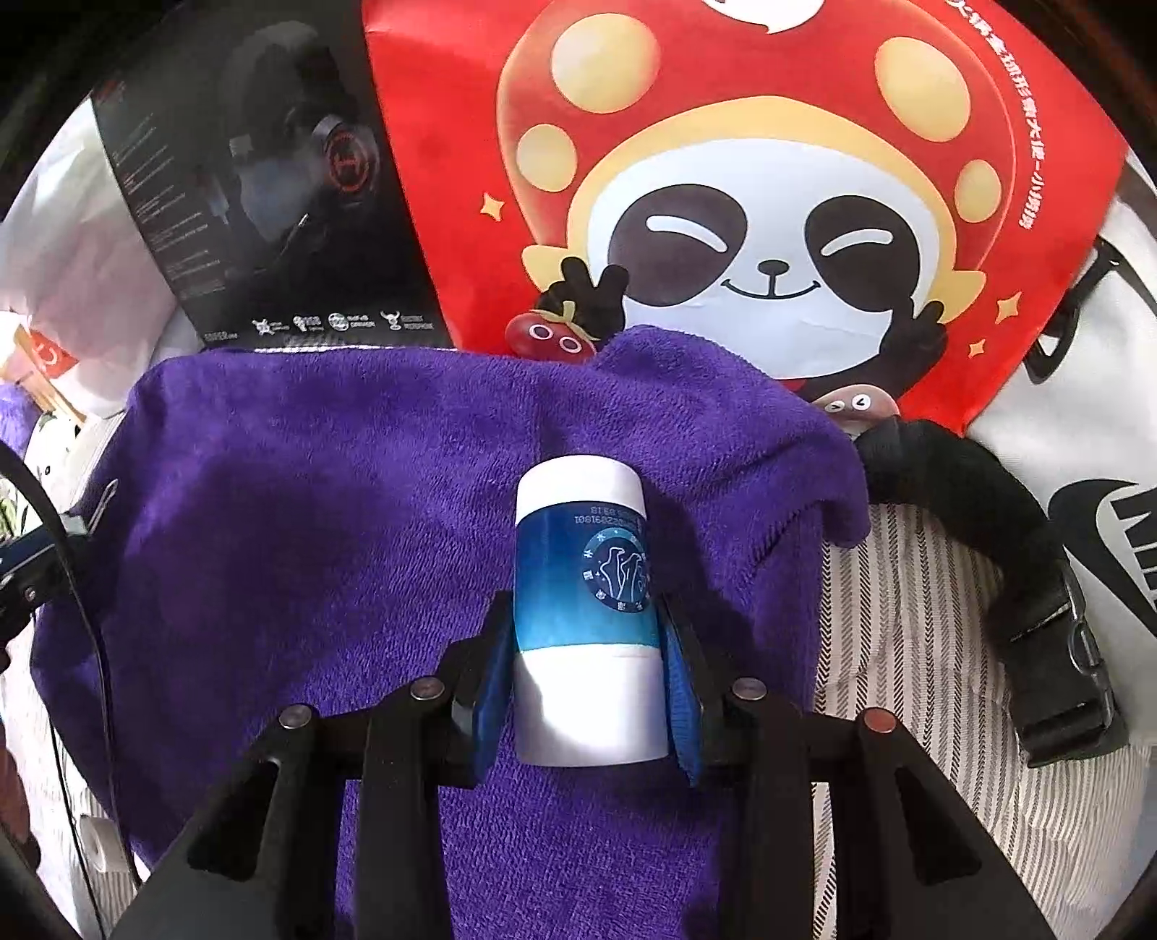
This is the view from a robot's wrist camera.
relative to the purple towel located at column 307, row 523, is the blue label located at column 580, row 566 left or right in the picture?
right

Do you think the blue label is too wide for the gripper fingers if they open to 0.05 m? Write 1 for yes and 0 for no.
0

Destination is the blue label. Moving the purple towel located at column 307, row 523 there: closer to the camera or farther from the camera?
closer

